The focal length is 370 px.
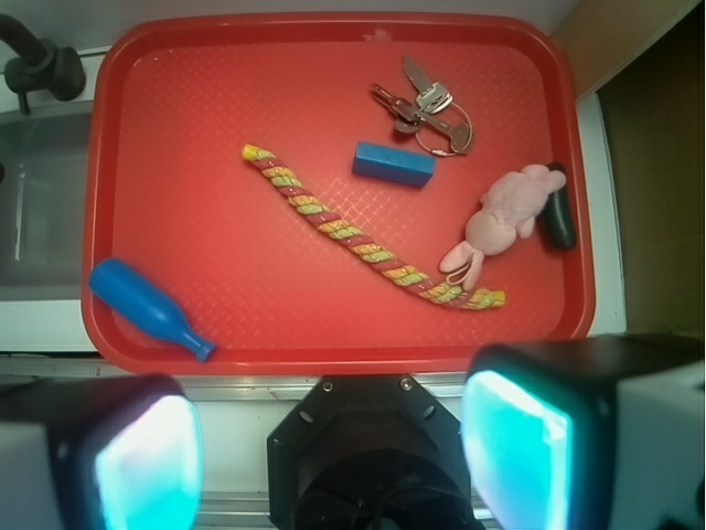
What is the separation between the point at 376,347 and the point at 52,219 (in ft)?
0.981

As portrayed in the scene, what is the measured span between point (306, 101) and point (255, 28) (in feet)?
0.264

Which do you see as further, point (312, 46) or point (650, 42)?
point (312, 46)

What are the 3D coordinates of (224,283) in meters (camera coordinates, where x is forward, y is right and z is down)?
(0.296, -0.090, 0.011)

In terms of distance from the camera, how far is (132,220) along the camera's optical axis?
0.300 m

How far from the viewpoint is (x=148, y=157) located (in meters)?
0.305

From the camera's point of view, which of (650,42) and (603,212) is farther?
(603,212)

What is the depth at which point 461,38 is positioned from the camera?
1.042 ft

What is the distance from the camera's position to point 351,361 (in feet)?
0.919

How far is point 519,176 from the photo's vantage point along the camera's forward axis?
0.881ft

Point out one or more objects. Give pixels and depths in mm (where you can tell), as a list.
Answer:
- rope (364, 236)
- tray (332, 332): 294 mm

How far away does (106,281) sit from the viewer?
270mm

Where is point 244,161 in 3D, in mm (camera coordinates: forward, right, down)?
(306, -77, -92)

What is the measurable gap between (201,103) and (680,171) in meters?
0.389

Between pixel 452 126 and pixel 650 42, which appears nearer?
pixel 650 42

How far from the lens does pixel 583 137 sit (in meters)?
0.318

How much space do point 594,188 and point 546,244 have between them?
2.97 inches

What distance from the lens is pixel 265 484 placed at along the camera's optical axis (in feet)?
0.931
